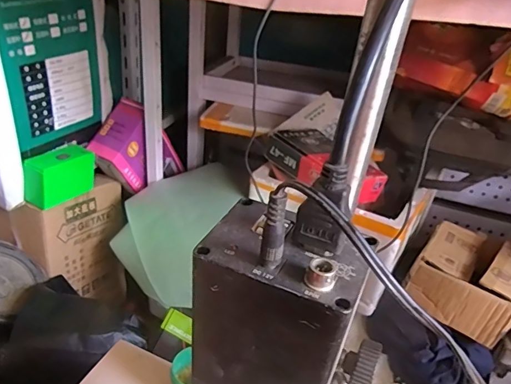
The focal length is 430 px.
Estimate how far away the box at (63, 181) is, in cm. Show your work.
Edges: (23, 177), (94, 177)
True size: about 16.2 cm
Size in pixels = 94 - 23 = 71 px
Distance from the camera = focal length * true size / size in pixels = 430 * 16.2 / 71 = 98.1 cm
